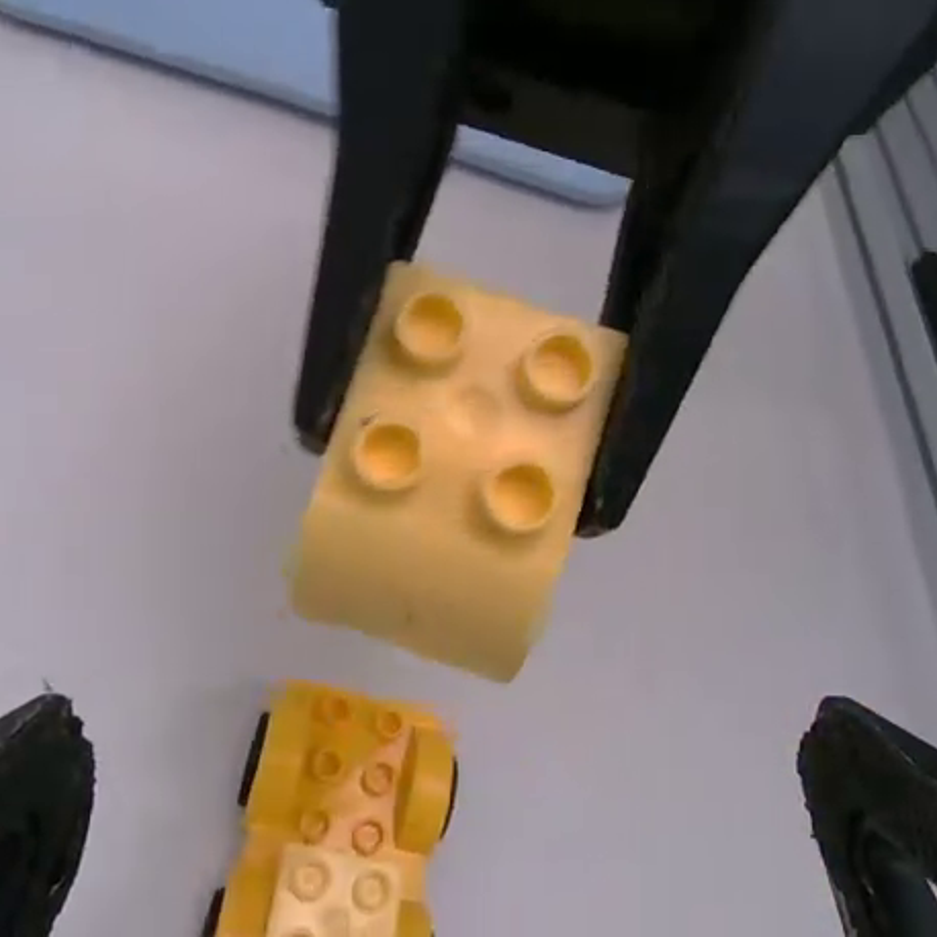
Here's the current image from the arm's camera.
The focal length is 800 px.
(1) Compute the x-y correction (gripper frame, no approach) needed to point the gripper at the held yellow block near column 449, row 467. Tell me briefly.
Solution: 0 in to the right and 1 in up, roughly.
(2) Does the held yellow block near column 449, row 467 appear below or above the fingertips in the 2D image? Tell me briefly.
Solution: The held yellow block near column 449, row 467 appears above the fingertips in the 2D image.
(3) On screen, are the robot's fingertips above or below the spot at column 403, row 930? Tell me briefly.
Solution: The robot's fingertips appear above the spot at column 403, row 930 in the picture.
